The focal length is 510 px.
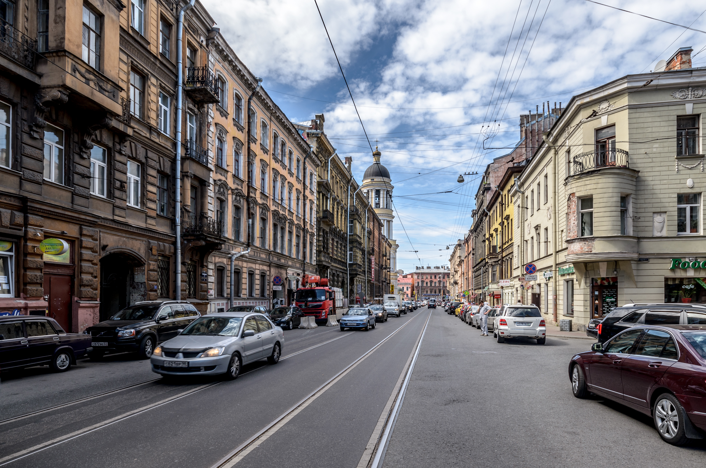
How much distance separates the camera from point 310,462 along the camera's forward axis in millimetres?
5332

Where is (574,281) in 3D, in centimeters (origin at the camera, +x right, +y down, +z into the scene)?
(1155, 250, 2641)

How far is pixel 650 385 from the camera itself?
6.75 meters

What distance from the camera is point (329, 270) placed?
58.1 m

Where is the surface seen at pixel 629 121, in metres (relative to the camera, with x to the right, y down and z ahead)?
(12.87, -5.26, 23.59)

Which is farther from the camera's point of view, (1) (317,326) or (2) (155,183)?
(1) (317,326)

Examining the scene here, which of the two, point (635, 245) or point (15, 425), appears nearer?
point (15, 425)

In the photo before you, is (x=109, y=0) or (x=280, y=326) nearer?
(x=109, y=0)

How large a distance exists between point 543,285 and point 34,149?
1172 inches

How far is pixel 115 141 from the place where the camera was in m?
19.8

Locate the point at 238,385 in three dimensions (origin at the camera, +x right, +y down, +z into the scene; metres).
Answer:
(-2.25, 2.97, 9.91)

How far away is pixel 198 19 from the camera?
26.5m

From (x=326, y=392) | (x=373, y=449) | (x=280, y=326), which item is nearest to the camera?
(x=373, y=449)

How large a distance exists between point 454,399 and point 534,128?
4662cm

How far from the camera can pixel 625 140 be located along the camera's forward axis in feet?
77.8

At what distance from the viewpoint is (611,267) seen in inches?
943

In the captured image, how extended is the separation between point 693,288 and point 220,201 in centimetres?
2464

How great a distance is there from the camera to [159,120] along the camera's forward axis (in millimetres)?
23453

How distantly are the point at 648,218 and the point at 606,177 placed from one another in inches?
110

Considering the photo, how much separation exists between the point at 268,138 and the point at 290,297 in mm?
13621

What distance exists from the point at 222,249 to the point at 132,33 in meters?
12.4

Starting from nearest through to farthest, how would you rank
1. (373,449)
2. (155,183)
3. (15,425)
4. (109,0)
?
(373,449)
(15,425)
(109,0)
(155,183)

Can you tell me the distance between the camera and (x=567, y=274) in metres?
27.5
